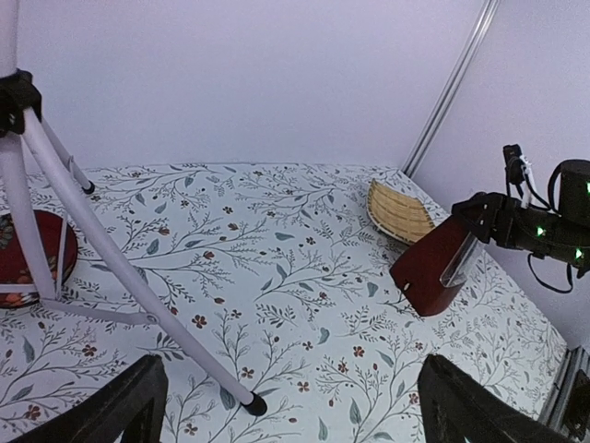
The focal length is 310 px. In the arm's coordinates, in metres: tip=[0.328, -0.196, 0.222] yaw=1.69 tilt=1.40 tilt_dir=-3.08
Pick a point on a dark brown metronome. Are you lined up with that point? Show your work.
Dark brown metronome: at (432, 269)
Where the gripper would land if it went straight down: below the image
Gap right in the image ≈ 0.271 m
Gap up in the image ≈ 0.263 m
Image right, in the arm's axes = (cos(yaw), sin(yaw)) = (cos(1.69), sin(1.69)) = (-0.119, 0.993)
Image up, in the arm's axes = (-sin(yaw), cos(yaw)) = (-0.993, -0.119)
Move = gap right × image right + gap up × image up = 0.271 × (-0.119, 0.993) + 0.263 × (-0.993, -0.119) = (-0.293, 0.238) m
Goal = tip + move = (0.328, -0.196) + (-0.293, 0.238) = (0.035, 0.042) m
Distance to move = √((-0.293)² + 0.238²) = 0.377 m
Lined up (within 0.02 m)? 0.377 ≥ 0.02, so no
